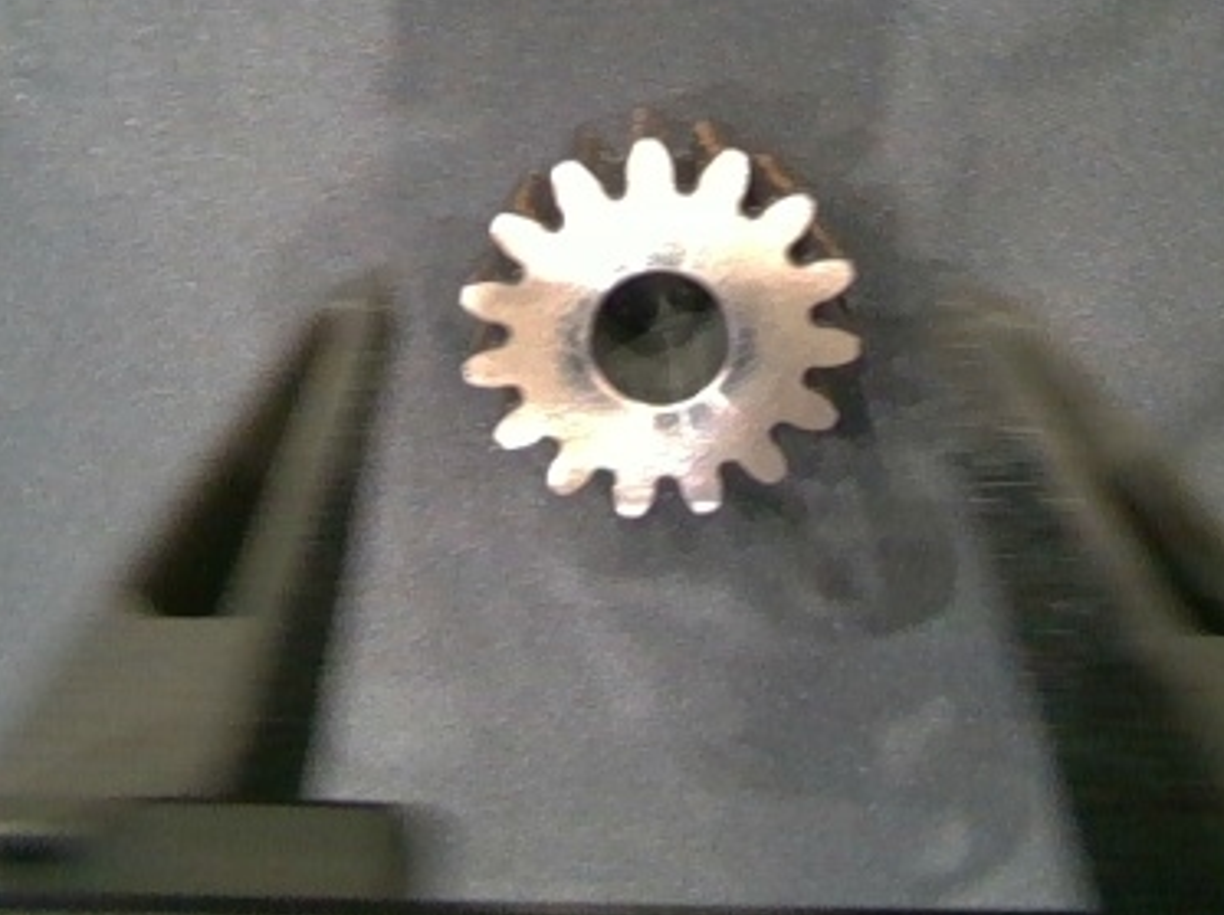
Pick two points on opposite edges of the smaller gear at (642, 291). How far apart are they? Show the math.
True size ≈ 3.8 cm
Edges: (578, 163), (727, 459)
Size in the image = √((727 − 578)² + (459 − 163)²) = 331 px
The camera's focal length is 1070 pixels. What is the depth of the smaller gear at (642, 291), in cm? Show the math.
Depth = focal length × true size ÷ size in the image = 1070 × 3.8 ÷ 331 = 12.3 cm
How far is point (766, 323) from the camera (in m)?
0.116
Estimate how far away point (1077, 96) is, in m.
0.128
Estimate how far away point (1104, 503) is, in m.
0.091
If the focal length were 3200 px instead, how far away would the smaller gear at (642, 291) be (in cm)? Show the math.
Depth = focal length × true size ÷ size in the image = 3200 × 3.8 ÷ 331 = 36.7 cm
